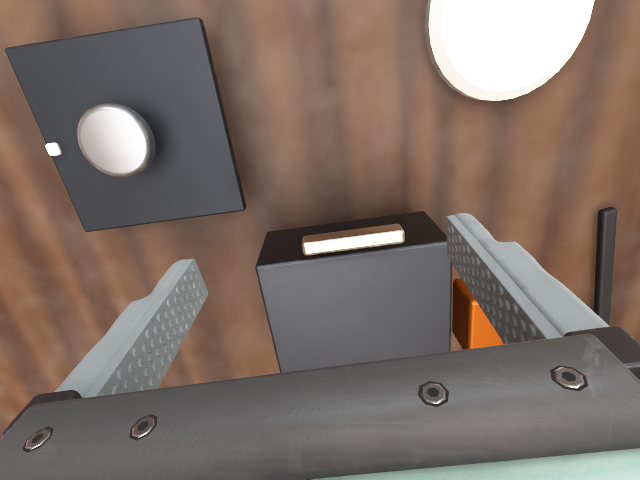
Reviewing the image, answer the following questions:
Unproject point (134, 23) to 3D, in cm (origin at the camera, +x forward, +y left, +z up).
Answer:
(22.2, 12.1, 14.1)

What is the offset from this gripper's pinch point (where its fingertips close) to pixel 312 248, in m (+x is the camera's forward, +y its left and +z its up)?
(0.029, 0.004, 0.003)

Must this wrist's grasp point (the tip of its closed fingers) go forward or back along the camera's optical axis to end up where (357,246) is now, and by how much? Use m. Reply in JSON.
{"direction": "forward", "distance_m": 0.029}

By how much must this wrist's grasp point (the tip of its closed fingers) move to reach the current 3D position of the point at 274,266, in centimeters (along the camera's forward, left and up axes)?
(5.4, 2.7, -0.8)

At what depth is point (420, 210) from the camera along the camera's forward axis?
276 millimetres

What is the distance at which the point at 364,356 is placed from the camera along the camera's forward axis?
235 mm

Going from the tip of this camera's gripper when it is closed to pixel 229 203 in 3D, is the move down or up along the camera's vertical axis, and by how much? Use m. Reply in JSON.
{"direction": "up", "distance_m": 0.033}

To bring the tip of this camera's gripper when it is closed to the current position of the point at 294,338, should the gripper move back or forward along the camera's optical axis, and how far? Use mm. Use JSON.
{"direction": "forward", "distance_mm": 76}

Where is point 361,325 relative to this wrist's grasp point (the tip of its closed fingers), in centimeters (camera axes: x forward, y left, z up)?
(7.2, -2.7, -4.9)

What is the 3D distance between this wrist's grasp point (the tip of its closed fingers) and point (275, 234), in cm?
10.4

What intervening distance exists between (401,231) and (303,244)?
0.052 metres

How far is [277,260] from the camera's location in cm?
21.0

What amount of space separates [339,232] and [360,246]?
14 millimetres

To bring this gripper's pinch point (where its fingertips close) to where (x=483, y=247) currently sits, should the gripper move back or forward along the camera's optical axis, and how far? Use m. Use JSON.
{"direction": "back", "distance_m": 0.037}

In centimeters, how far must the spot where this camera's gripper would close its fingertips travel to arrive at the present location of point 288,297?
7.2

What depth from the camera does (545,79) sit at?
0.230 metres

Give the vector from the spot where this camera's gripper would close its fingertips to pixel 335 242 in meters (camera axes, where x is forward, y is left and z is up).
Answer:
(0.028, -0.008, 0.006)

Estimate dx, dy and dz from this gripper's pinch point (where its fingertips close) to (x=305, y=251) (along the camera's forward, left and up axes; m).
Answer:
(0.030, 0.008, 0.001)

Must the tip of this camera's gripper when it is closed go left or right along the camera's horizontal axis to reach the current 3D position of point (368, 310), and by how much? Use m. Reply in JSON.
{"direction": "right", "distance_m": 0.031}
